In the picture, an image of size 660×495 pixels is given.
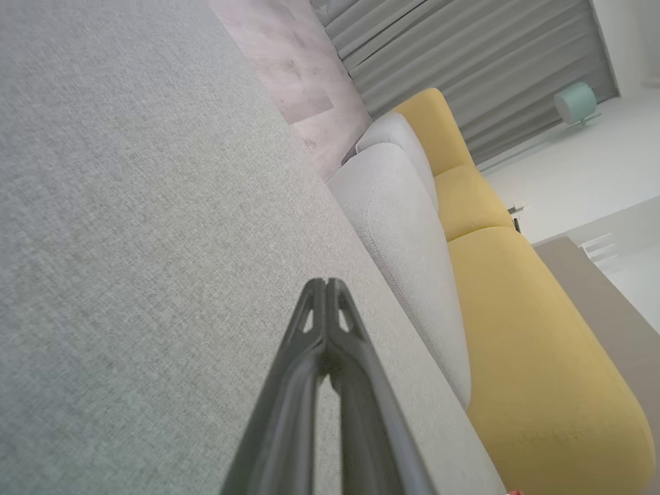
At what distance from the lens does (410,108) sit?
2689mm

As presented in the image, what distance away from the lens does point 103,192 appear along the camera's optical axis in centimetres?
14.8

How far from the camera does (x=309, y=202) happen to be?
33.1 centimetres

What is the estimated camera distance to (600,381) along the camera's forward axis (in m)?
0.754

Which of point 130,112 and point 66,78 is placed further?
point 130,112

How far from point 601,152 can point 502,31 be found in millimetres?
1456

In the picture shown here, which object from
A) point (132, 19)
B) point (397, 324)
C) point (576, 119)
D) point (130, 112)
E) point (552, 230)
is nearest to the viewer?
point (130, 112)

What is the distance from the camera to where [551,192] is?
221.6 centimetres

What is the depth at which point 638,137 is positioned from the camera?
7.253ft

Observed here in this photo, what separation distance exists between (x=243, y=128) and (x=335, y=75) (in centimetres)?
279.7

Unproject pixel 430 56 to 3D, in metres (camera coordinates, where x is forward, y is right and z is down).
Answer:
(3.179, 0.929, -1.777)

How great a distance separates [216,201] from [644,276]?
211.9 cm

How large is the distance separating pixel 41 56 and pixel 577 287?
1.757 metres

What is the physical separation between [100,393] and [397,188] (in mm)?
900

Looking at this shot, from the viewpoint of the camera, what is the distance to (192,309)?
0.161m

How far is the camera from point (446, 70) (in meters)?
3.203

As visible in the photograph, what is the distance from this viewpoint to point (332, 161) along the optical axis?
173.9cm

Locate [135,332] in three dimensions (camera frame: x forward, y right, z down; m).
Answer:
(0.134, -0.080, 0.035)

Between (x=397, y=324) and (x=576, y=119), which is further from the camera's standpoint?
(x=576, y=119)

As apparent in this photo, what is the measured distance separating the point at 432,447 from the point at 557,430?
1.971ft

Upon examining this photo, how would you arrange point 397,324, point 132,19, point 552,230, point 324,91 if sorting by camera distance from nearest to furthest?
point 132,19
point 397,324
point 552,230
point 324,91

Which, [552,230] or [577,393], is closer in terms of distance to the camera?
[577,393]

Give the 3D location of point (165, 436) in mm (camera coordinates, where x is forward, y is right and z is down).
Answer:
(127, -66, 76)
